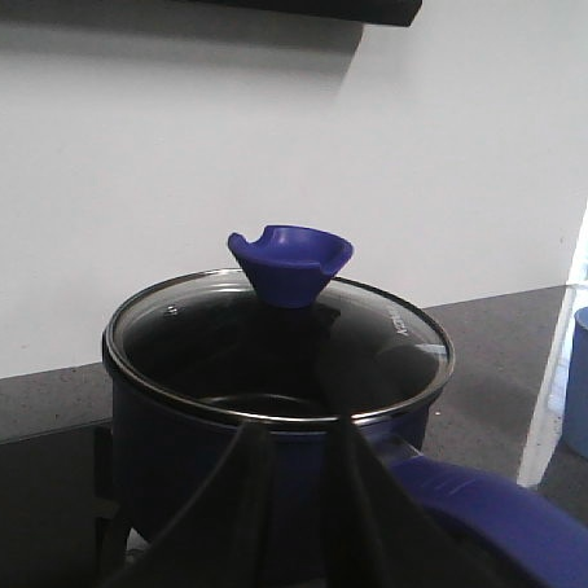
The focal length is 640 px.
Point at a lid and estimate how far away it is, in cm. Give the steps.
Position in the image: (231, 356)
Edges: (105, 335), (451, 365)
Size in pixels = √((451 − 105)² + (365 − 335)²) = 347 px
Real size ≈ 16.1 cm
Distance from the camera = focal length × real size ÷ size in pixels = 640 × 16.1 ÷ 347 = 29.7 cm
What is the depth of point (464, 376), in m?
0.61
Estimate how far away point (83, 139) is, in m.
0.49
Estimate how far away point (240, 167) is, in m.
0.57
